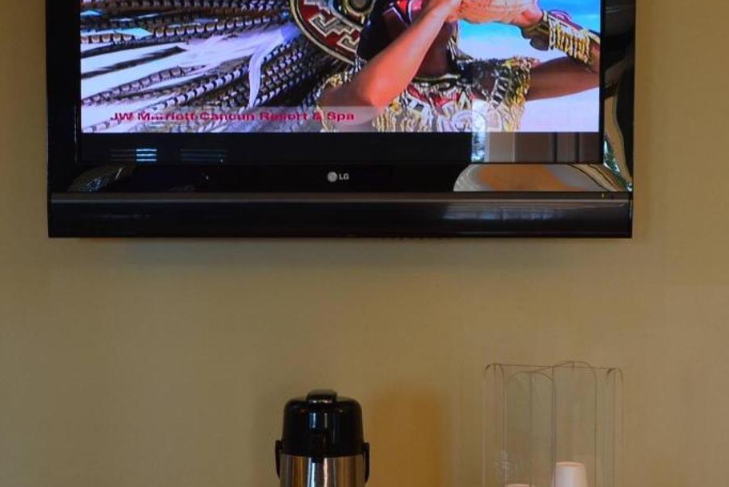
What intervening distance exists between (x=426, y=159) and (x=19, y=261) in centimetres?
78

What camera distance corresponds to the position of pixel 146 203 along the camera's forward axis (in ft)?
6.93

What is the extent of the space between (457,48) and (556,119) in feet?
0.68

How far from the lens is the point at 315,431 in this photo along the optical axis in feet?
6.30

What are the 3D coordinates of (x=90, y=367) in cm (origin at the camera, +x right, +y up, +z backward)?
(-51, -23, -224)

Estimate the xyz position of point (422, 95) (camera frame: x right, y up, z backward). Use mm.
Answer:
(98, 251, -2125)

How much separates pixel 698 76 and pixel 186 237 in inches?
38.0

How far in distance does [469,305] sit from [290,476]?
0.52 metres

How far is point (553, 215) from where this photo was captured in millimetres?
2116

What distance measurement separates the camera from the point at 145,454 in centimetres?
224

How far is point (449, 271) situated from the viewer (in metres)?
2.25

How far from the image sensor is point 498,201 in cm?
211

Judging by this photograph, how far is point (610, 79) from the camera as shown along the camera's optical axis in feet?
6.98

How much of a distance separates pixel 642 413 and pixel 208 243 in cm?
86

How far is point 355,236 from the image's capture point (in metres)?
2.15

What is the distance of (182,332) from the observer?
225 centimetres

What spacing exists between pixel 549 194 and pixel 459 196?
15 centimetres

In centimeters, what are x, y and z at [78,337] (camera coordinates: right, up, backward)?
(-54, -18, -225)
